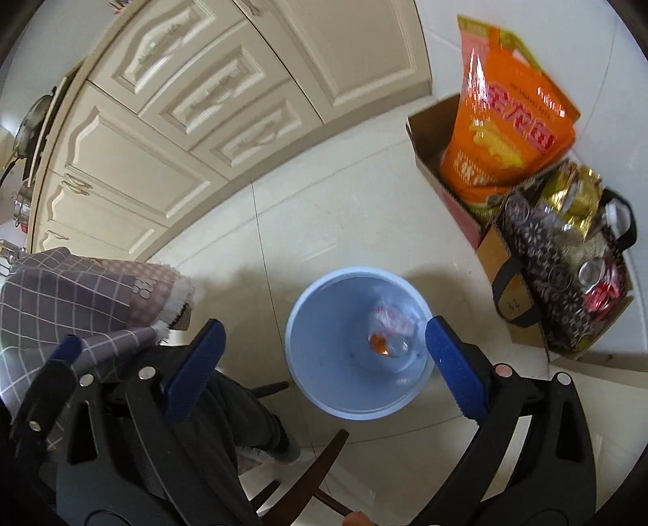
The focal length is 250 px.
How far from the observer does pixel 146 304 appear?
0.308 metres

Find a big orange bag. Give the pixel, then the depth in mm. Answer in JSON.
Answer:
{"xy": [502, 129], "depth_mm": 330}

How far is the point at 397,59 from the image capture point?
55.8 cm

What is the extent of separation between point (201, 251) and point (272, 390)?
2.122ft

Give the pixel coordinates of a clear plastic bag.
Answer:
[395,321]

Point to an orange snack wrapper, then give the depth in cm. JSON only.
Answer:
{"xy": [379, 344], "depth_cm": 54.7}

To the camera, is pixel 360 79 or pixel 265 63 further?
pixel 360 79

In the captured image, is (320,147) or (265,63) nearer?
(265,63)

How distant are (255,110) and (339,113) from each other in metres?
0.268

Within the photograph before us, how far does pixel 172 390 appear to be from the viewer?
0.201 feet

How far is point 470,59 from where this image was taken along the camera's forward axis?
0.306m

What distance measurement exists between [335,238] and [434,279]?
0.985 ft

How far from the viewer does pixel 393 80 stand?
0.629 meters

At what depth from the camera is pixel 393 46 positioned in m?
0.512

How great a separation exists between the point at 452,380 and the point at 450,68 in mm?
744

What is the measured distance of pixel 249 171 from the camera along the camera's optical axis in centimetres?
85.5

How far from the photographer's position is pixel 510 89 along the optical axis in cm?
27.3

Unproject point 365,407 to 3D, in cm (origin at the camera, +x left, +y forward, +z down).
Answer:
(-6.5, 34.5, 25.1)

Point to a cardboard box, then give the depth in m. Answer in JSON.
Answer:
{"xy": [425, 133], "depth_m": 0.549}

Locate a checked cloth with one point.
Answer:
[73,299]

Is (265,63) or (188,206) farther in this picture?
(188,206)

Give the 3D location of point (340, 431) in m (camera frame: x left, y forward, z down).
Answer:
(-0.040, 0.543, 0.479)

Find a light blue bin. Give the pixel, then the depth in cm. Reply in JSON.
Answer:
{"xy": [294, 336], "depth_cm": 41.0}
